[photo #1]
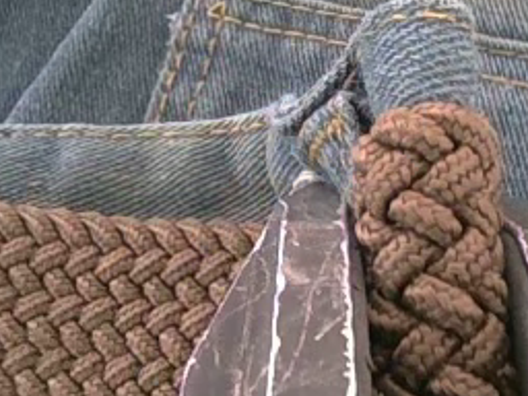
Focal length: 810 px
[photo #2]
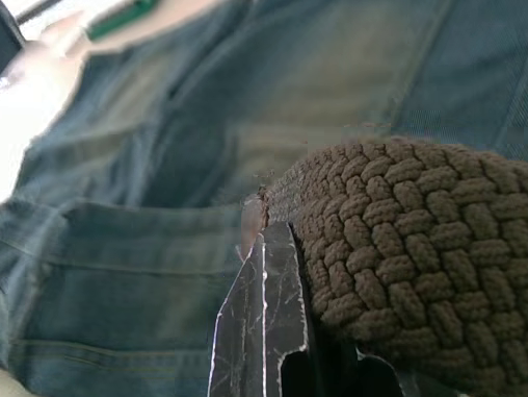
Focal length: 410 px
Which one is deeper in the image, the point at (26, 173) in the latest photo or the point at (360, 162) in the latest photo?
Measured from the camera, the farther of the point at (360, 162) in the latest photo and the point at (26, 173) in the latest photo is the point at (26, 173) in the latest photo.
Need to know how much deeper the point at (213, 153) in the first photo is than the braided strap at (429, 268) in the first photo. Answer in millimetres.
Behind the braided strap at (429, 268) in the first photo, at a greater camera distance, sits the point at (213, 153) in the first photo, by 45 mm.
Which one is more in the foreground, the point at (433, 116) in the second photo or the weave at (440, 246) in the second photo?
Of the point at (433, 116) in the second photo and the weave at (440, 246) in the second photo, the shallower in depth is the weave at (440, 246) in the second photo.
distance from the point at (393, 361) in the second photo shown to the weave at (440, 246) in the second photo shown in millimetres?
Measured in 3D, the distance from the point at (393, 361) in the second photo shown to the weave at (440, 246) in the second photo shown is 18 mm.
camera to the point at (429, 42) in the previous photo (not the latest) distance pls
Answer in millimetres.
Relative to the camera, the point at (429, 42) in the previous photo (not the latest) sits at a depth of 92 mm.
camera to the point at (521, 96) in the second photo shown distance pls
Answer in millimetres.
Seen from the camera, the point at (521, 96) in the second photo shown lies at a depth of 196 mm.
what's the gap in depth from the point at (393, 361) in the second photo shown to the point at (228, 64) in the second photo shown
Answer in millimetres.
Subtracting the depth of the point at (393, 361) in the second photo shown from that of the point at (228, 64) in the second photo shown gives 289 mm.
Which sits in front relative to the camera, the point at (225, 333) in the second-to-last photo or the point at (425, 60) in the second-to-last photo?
Comparing how far the point at (225, 333) in the second-to-last photo and the point at (425, 60) in the second-to-last photo are from the camera, the nearer is the point at (225, 333) in the second-to-last photo.
